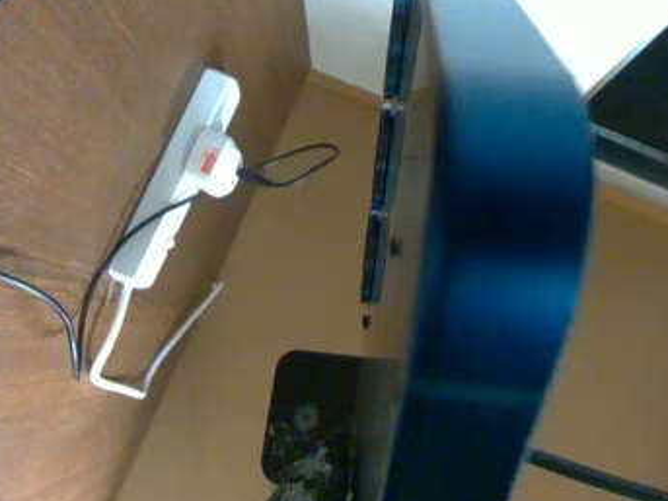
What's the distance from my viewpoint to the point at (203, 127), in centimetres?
57.7
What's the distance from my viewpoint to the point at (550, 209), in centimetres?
4.7
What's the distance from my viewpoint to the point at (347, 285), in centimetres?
96.6
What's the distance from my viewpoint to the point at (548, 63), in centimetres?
6.0
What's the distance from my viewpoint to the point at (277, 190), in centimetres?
99.9
